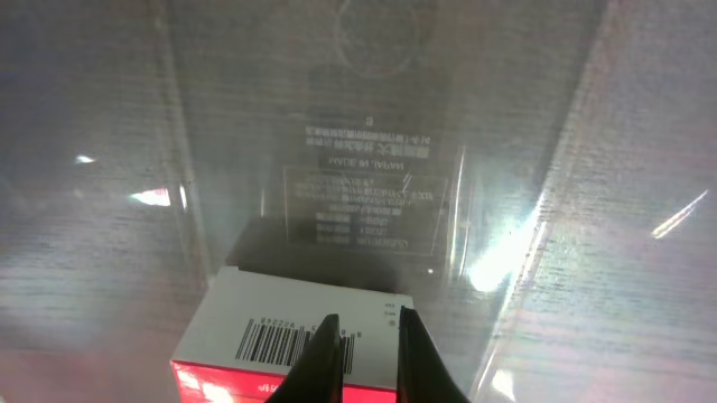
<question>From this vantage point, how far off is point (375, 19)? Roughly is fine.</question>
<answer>4 inches</answer>
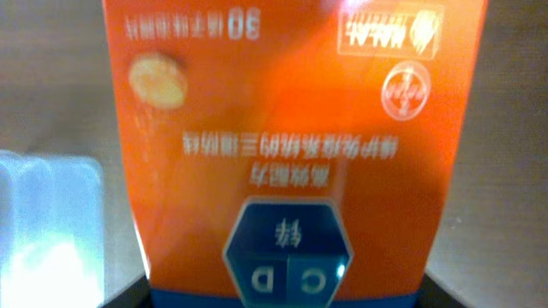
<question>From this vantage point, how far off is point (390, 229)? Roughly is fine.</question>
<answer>2 inches</answer>
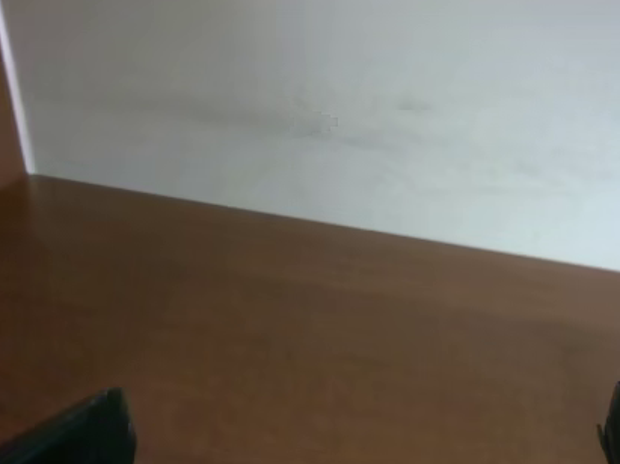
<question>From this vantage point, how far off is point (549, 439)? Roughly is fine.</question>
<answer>14 inches</answer>
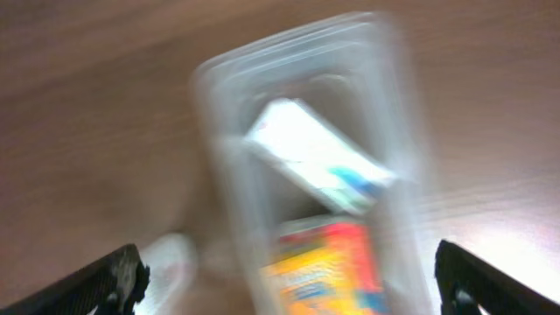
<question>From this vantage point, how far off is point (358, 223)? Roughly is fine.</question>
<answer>12 inches</answer>
